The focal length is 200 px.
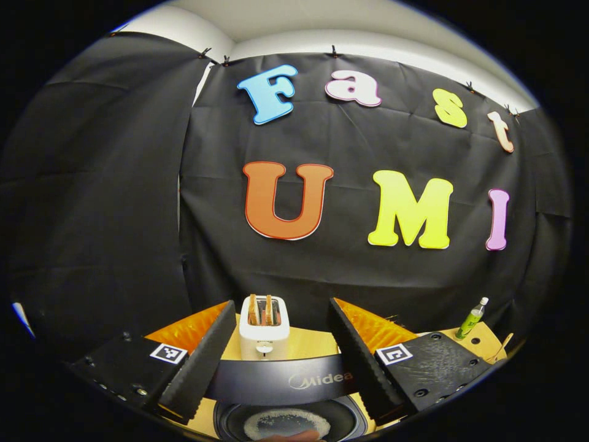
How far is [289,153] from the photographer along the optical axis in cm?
66.3

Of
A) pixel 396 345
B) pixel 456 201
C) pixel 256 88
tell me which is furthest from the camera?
pixel 256 88

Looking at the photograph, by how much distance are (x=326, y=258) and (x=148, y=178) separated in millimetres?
708

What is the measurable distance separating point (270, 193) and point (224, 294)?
515 millimetres

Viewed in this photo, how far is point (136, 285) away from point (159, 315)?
190 mm

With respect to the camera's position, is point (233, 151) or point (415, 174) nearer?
point (415, 174)

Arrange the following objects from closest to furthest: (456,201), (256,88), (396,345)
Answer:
(396,345), (456,201), (256,88)

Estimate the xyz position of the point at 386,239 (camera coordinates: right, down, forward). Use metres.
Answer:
(0.323, 0.073, 0.628)

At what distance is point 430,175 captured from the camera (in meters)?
0.58

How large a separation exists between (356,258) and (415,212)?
0.930 feet

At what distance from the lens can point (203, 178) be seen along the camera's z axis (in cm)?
67.6

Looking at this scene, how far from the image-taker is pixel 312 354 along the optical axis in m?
0.47

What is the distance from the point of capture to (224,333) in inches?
4.43

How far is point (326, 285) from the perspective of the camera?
2.174ft

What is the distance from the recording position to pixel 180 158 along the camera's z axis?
2.101ft

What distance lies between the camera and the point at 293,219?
0.67 metres

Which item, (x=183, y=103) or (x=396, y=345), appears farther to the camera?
(x=183, y=103)

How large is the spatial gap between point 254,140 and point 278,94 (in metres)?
0.25

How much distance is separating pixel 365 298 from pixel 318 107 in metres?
0.83

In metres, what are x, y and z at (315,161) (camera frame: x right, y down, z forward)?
(0.072, -0.234, 0.652)

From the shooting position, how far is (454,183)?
1.808ft

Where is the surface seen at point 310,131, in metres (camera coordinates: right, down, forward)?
(0.061, -0.370, 0.642)
